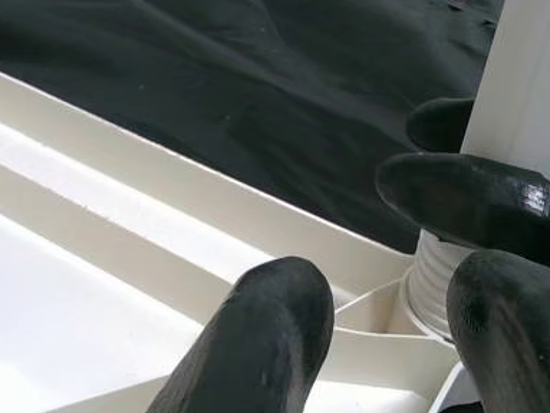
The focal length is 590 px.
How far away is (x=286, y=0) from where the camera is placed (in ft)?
1.621

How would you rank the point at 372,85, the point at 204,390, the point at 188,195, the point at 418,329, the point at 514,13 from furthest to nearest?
the point at 372,85 → the point at 188,195 → the point at 418,329 → the point at 514,13 → the point at 204,390

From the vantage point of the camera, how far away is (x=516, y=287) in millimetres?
75

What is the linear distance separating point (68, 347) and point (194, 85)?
8.02 inches

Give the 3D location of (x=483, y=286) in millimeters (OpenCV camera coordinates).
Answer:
(31, 12, 82)

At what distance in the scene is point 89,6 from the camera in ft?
1.480

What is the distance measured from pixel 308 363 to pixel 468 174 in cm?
9.7

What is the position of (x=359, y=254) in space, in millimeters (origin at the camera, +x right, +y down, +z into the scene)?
(36, 21, 243)

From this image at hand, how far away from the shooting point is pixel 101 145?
0.302m

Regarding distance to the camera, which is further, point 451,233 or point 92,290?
point 92,290

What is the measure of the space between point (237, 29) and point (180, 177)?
20.0cm

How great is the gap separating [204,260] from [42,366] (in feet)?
0.259

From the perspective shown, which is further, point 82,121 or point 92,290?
point 82,121

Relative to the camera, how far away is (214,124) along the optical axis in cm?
34.0

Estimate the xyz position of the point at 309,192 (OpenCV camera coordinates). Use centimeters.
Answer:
(1.8, -0.7, 29.5)

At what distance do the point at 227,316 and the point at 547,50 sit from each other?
0.118 meters

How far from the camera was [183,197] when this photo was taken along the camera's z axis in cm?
28.5

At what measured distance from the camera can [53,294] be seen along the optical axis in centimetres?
23.8

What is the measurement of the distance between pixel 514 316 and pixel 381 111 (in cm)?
30.2

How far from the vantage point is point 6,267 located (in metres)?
0.249

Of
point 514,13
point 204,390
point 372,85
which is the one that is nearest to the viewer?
point 204,390

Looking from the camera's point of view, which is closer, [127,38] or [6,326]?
[6,326]

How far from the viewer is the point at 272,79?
38.7 cm
